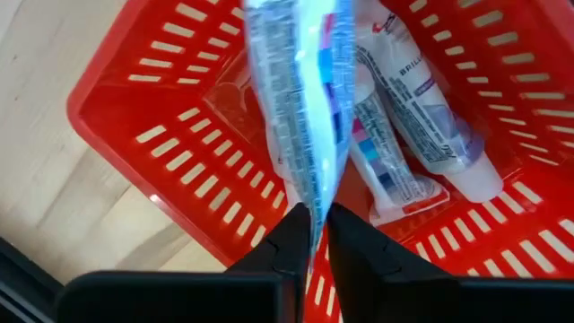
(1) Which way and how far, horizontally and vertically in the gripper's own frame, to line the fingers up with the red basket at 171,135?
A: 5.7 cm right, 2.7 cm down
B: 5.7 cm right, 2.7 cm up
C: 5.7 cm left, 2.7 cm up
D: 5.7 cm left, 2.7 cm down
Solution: C
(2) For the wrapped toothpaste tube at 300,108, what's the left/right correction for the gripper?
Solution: 0.7 cm left
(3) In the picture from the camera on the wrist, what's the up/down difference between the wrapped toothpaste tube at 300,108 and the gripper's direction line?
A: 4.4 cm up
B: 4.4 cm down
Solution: A
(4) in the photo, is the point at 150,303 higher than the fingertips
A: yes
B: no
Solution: B
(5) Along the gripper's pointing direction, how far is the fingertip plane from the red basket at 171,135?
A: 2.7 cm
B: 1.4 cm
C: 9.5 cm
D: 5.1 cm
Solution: B
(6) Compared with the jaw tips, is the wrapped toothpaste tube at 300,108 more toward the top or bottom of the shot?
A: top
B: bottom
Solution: A
